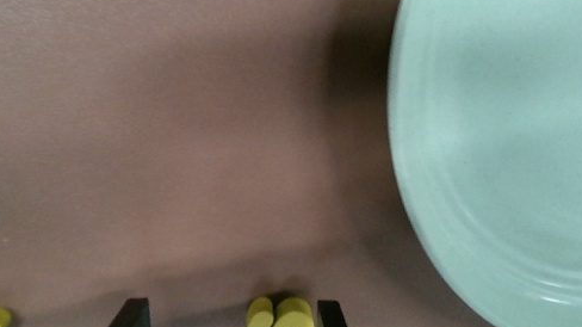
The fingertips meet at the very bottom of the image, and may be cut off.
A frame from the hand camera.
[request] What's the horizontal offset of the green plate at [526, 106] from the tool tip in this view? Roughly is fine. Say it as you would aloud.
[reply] right ten centimetres
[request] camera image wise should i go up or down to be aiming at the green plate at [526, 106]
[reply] up
